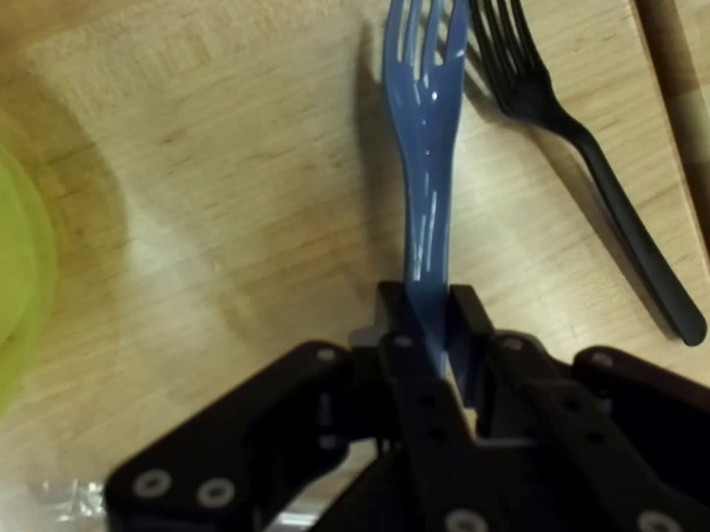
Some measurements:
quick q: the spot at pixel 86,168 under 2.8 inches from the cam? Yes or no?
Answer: No.
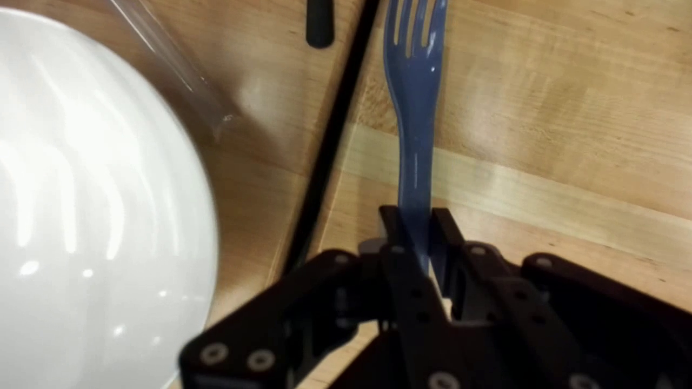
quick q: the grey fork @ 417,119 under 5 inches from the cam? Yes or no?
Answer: No.
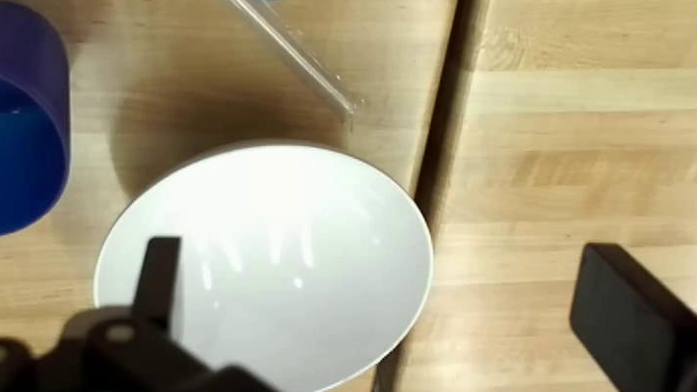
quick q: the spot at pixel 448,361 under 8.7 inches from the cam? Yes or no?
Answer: No.
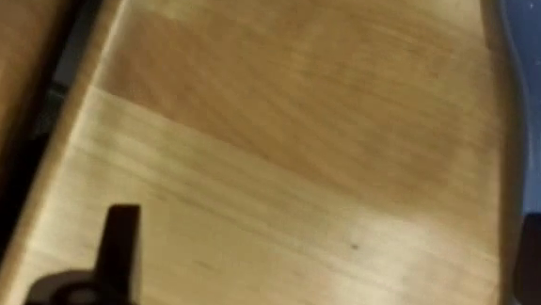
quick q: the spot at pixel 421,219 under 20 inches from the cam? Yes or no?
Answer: Yes.
